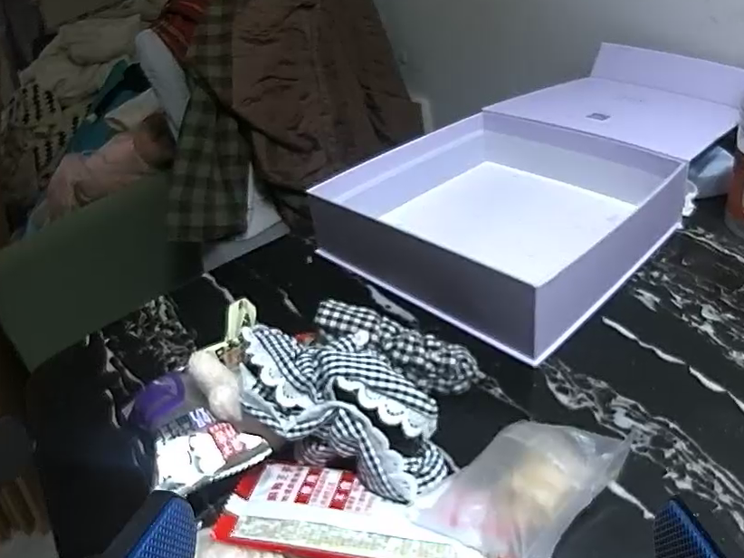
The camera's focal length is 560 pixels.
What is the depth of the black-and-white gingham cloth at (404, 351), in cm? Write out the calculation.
Real size ≈ 9.8 cm
Edge pixels: (315, 315), (476, 381)
Size in the image = √((476 - 315)² + (381 - 315)²) = 174 px
Distance = focal length · real size / size in the image = 560 · 9.8 / 174 = 31.5 cm
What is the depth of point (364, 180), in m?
0.46
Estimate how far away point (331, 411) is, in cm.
24.7
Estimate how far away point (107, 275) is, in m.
1.01
